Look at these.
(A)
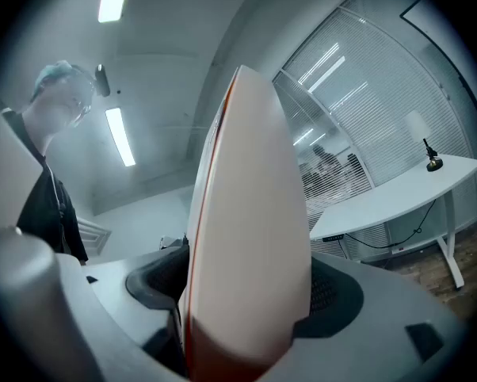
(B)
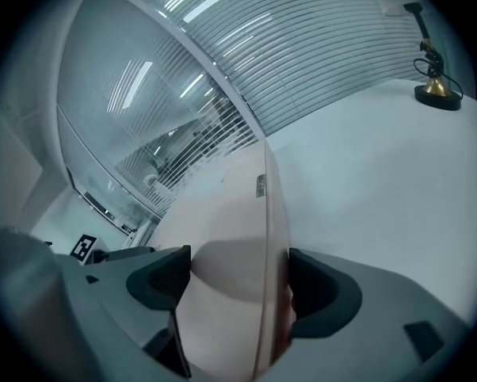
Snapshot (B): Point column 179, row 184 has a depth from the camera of 0.70 meters.
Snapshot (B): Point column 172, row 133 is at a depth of 0.49 meters.
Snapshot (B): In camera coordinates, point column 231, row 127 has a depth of 0.45 meters.
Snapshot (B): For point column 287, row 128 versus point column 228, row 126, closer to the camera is point column 287, row 128.
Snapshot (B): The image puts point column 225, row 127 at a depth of 0.45 meters.
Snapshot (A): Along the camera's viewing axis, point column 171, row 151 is 2.68 meters out.
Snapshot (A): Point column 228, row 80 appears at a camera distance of 1.52 meters.
